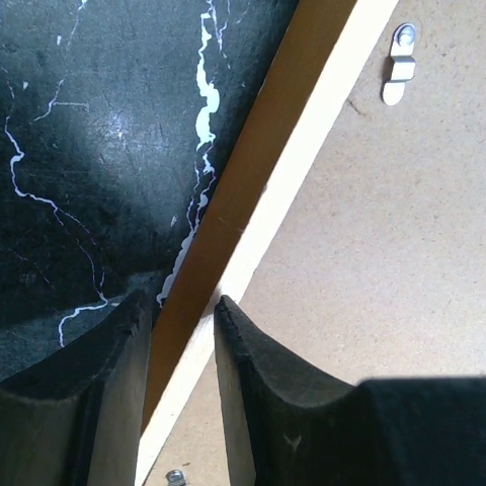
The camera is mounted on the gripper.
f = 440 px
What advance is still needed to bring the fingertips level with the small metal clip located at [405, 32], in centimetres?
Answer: About 5.8 cm, forward only.
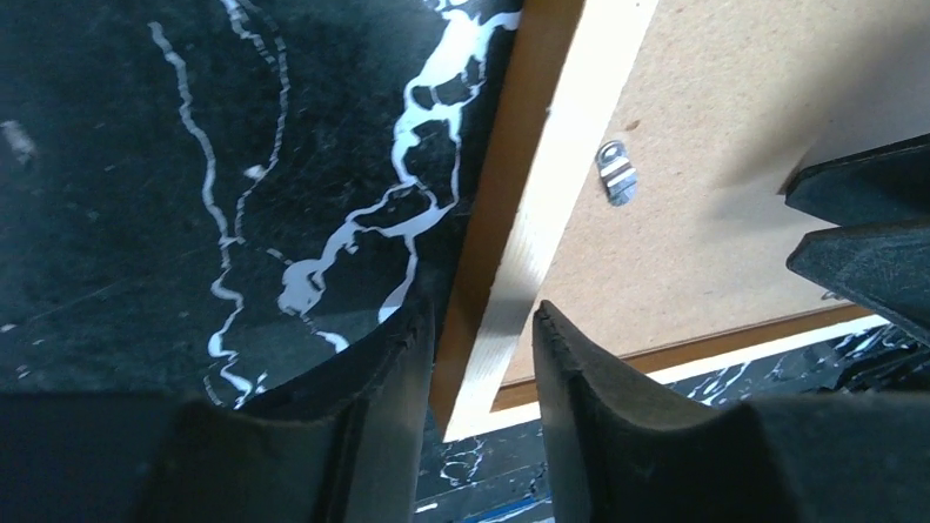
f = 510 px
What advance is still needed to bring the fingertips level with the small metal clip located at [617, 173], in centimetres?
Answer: About 1.7 cm, forward only.
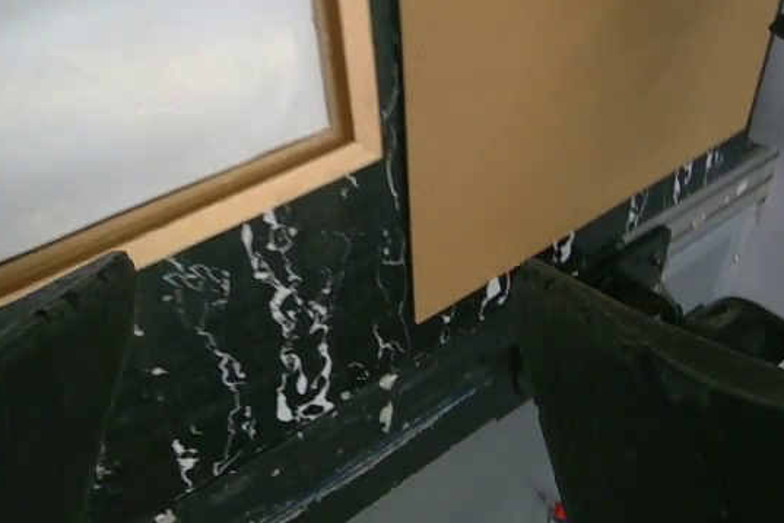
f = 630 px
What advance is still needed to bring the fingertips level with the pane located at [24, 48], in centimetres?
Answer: About 10.2 cm, forward only.
